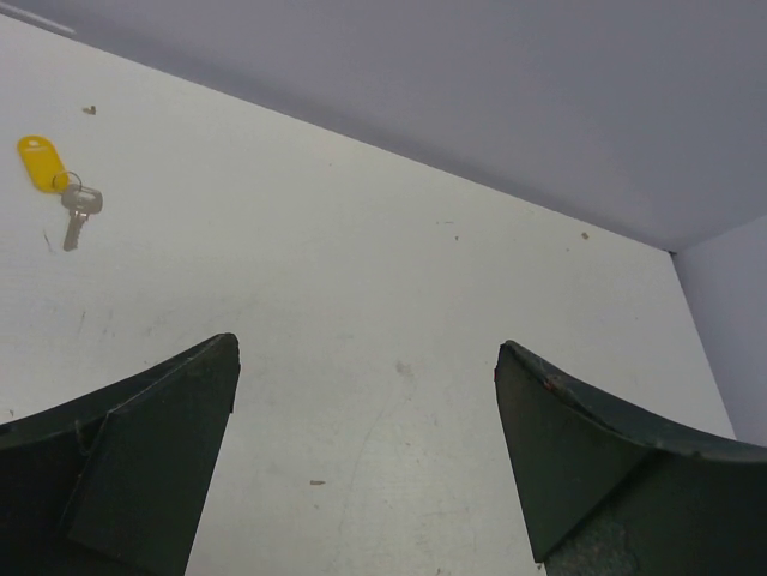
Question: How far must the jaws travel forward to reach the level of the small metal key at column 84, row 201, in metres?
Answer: 0.187

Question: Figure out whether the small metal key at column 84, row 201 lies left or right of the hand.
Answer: left

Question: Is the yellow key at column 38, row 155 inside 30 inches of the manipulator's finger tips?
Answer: yes

